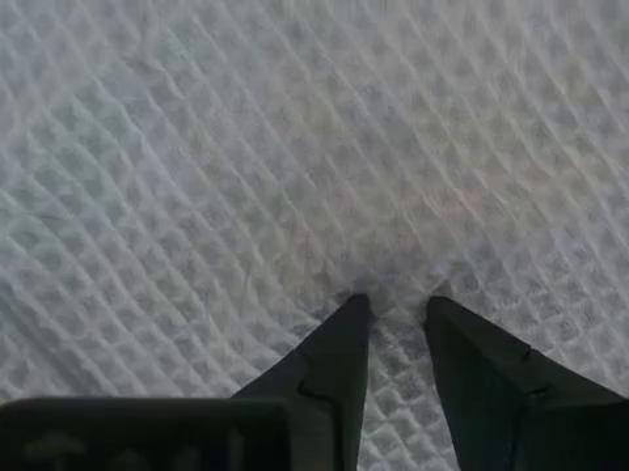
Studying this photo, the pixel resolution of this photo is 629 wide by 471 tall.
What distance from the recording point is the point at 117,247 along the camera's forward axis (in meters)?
0.103

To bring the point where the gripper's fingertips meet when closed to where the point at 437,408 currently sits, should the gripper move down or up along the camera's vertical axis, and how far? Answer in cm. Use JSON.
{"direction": "down", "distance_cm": 2.4}

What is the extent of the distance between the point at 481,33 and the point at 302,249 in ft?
0.207

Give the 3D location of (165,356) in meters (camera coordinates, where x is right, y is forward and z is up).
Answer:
(-0.036, 0.107, -0.029)

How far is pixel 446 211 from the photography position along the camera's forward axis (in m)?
0.100

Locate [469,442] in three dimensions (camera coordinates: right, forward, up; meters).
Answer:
(0.029, 0.076, -0.039)

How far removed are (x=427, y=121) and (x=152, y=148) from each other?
6.1cm

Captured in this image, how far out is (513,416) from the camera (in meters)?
0.058

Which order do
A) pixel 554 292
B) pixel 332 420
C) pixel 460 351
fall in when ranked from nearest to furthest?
1. pixel 332 420
2. pixel 460 351
3. pixel 554 292

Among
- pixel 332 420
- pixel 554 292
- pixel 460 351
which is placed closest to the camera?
pixel 332 420

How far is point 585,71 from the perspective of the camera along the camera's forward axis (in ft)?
0.290

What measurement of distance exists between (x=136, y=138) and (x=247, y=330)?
0.052 metres

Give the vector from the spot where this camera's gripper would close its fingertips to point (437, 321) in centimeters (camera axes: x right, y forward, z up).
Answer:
(0.6, -1.5, 0.0)

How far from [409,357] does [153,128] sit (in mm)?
82

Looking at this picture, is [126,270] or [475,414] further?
[126,270]

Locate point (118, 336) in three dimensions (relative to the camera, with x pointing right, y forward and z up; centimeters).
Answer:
(-4.7, 10.8, -2.5)

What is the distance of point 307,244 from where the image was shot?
0.106 m

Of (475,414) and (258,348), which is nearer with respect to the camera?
(475,414)

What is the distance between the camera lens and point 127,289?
0.105m

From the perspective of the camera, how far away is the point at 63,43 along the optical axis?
0.319 feet

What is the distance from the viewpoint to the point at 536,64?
0.088 meters

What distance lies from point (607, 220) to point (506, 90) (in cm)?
4.1

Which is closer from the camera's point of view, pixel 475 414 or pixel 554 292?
pixel 475 414

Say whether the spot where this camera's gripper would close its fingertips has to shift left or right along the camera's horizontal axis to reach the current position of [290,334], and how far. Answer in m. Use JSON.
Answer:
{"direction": "left", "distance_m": 0.028}

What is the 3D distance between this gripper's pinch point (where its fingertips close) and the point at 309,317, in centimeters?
2.3

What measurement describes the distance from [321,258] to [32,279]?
69 mm

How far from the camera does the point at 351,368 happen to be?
7.0cm
